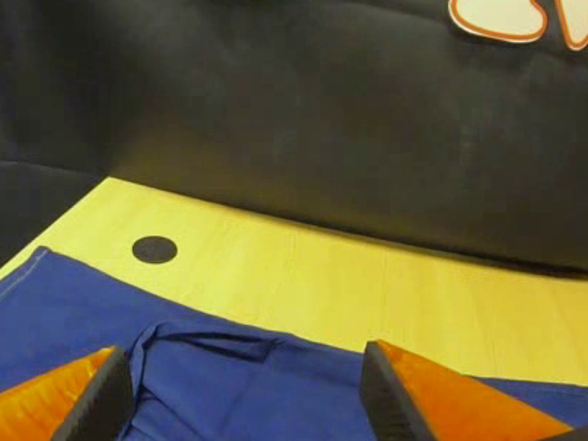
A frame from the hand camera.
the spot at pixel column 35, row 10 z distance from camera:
498 millimeters
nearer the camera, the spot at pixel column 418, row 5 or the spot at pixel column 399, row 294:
The spot at pixel column 418, row 5
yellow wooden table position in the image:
column 425, row 307
